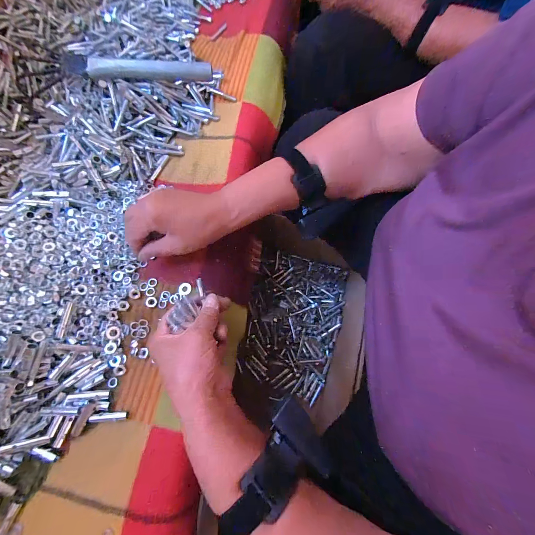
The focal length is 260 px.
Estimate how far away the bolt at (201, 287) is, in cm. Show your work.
Endpoints: (198, 278), (202, 297)
Real size ~ 2.2 cm
Size in pixels = sqrt((202 - 198)**2 + (297 - 278)**2) = 19 px
Distance = focal length * real size / size in pixels = 260 * 2.2 / 19 = 30.1 cm
